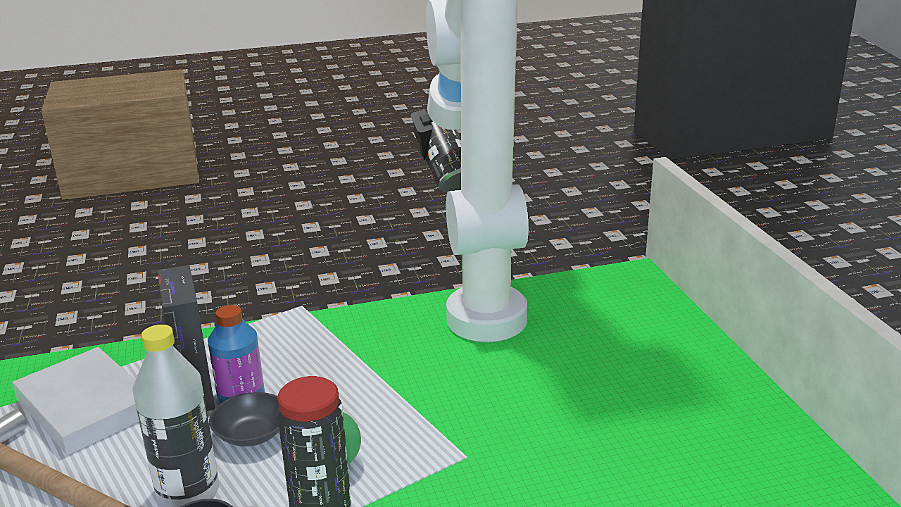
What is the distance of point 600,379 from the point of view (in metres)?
1.203

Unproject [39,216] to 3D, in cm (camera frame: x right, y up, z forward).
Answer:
(-146.4, 13.1, 335.8)

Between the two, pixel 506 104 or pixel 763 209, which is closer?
pixel 506 104

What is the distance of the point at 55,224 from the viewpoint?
129.62 inches

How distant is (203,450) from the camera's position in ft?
3.253

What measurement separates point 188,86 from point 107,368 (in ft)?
12.269

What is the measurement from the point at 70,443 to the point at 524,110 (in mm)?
3367

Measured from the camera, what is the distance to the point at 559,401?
116.4 centimetres

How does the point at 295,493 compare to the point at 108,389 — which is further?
the point at 108,389

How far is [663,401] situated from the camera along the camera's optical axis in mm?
1159

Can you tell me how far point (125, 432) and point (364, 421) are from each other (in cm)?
28.4

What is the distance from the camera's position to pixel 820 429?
1103 mm

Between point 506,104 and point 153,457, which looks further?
point 506,104

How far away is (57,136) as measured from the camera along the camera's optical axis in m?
3.372

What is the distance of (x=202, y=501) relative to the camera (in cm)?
89.8

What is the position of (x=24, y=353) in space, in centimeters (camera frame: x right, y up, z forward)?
(-115.9, -27.1, 256.8)

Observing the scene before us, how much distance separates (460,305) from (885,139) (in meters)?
3.125
